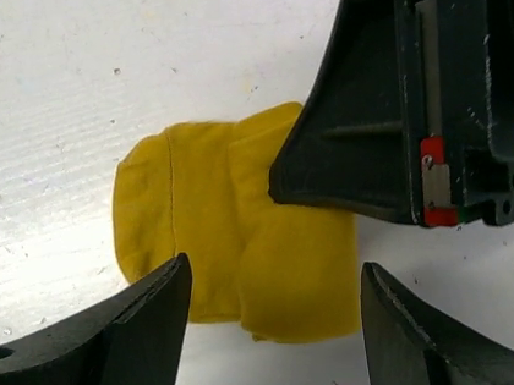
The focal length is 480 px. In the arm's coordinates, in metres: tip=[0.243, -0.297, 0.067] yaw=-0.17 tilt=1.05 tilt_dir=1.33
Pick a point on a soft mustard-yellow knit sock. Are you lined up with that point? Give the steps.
Soft mustard-yellow knit sock: at (273, 265)
Spot straight below the gripper: (269, 275)
Gap right in the image ≈ 0.001 m
Gap up in the image ≈ 0.004 m
Image right, in the arm's axes = (cos(yaw), sin(yaw)) = (cos(-0.17), sin(-0.17)) = (0.986, -0.169)
Image up, in the arm's axes = (-sin(yaw), cos(yaw)) = (0.169, 0.986)
Move = gap right · image right + gap up · image up = 0.001 · (0.986, -0.169) + 0.004 · (0.169, 0.986) = (0.002, 0.004) m
Target = tip + move = (0.243, -0.297) + (0.002, 0.004) = (0.245, -0.293) m
Distance to move = √(0.002² + 0.004²) = 0.004 m
Lined up (within 0.02 m)? 0.004 < 0.02, so yes
